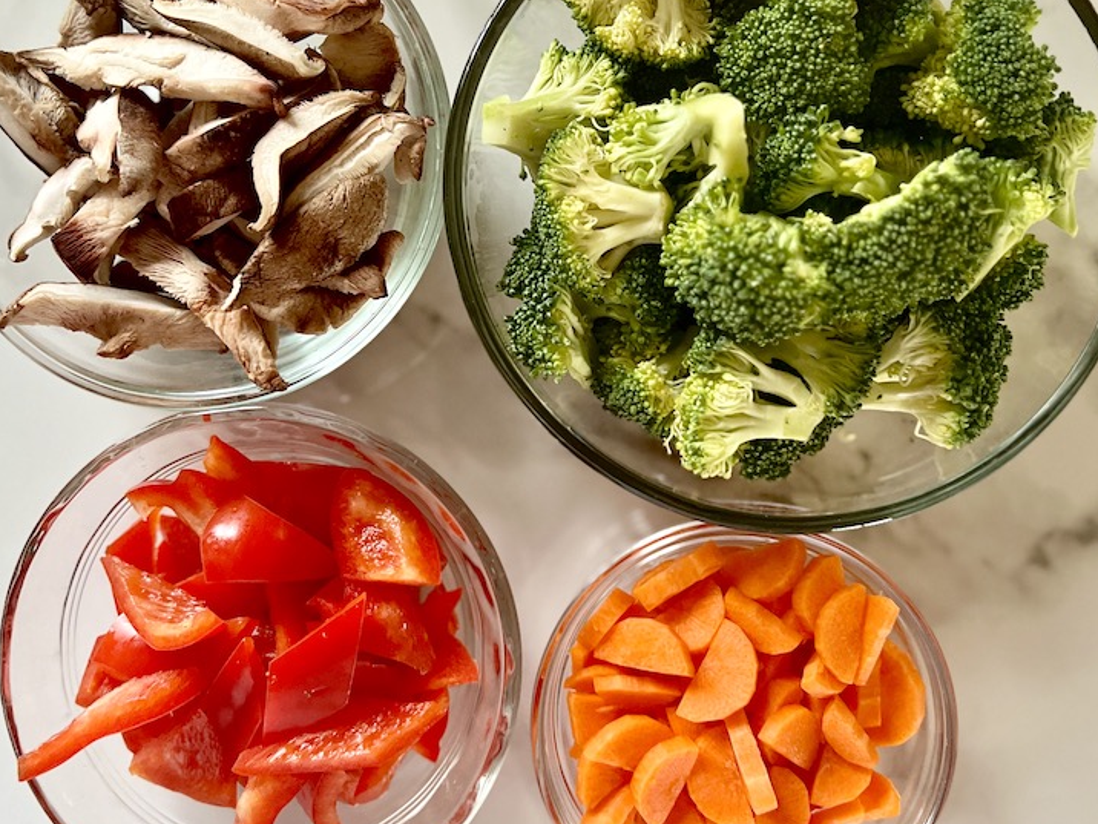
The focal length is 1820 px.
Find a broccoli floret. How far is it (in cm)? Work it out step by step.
Pixel: (934, 234)
Edges: (833, 289), (1038, 178)
Apparent span = √((1038 - 833)² + (289 - 178)²) = 233 px
Actual span ≈ 6.1 cm
Depth = focal length · actual span / apparent span = 1820 · 6.1 / 233 = 47.6 cm
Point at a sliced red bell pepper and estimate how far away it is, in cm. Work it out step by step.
Pixel: (347, 740)
Edges: (235, 771), (445, 711)
Apparent span = √((445 - 235)² + (771 - 711)²) = 218 px
Actual span ≈ 6.3 cm
Depth = focal length · actual span / apparent span = 1820 · 6.3 / 218 = 52.6 cm
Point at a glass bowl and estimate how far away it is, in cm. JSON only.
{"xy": [9, 183], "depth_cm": 57.2}
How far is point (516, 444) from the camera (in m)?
0.598
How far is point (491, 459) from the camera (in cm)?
59.8
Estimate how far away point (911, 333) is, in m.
0.509
